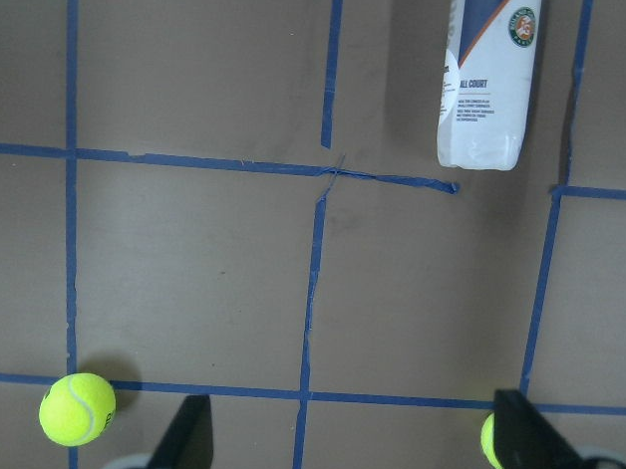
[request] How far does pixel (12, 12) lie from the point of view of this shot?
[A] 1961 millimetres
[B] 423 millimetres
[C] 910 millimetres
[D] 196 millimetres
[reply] [B] 423 millimetres
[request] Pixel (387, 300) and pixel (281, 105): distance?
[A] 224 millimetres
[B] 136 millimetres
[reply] [A] 224 millimetres
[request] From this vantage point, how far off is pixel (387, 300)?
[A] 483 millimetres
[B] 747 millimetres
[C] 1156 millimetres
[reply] [A] 483 millimetres
